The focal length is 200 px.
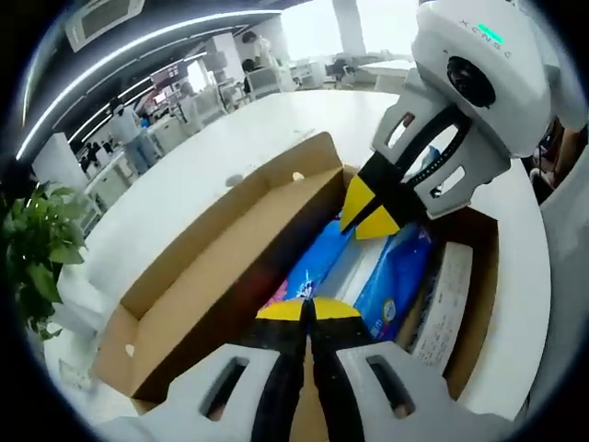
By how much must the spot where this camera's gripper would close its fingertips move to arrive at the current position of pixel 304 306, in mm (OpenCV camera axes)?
(3, 1, -25)

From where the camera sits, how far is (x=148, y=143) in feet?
5.92

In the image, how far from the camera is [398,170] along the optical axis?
109mm

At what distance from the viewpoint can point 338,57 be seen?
351.9 centimetres

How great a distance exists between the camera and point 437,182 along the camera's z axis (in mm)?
92

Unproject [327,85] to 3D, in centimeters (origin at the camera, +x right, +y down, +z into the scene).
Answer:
(58.1, -305.0, 390.7)

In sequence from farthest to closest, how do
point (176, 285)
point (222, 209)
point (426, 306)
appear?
1. point (222, 209)
2. point (176, 285)
3. point (426, 306)

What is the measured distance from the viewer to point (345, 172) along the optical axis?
0.17 metres

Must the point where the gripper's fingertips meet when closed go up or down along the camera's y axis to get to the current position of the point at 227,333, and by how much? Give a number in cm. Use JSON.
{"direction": "down", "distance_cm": 4.0}

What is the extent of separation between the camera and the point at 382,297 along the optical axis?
11.4 cm

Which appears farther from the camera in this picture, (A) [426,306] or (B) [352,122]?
(B) [352,122]

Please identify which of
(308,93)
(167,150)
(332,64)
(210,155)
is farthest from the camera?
(332,64)

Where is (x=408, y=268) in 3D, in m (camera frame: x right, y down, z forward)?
(0.083, 0.043, 0.133)

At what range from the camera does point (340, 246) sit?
14.5 cm

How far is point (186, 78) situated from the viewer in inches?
84.23

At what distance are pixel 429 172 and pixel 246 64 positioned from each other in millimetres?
3376

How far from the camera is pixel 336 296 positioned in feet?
0.40

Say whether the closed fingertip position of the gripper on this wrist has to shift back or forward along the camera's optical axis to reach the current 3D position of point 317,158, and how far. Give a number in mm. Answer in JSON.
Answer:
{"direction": "forward", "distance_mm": 76}

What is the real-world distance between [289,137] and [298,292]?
40.9 cm

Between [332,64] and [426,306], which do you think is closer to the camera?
[426,306]

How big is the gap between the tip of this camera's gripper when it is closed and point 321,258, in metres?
0.03

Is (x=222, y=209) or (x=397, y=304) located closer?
(x=397, y=304)

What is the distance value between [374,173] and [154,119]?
17.856ft

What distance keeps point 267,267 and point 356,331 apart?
3.25 inches

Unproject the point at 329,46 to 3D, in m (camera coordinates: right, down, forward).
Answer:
(0.644, -4.095, 3.457)

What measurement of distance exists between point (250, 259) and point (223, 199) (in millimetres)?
157

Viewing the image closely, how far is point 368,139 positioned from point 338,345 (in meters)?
0.40
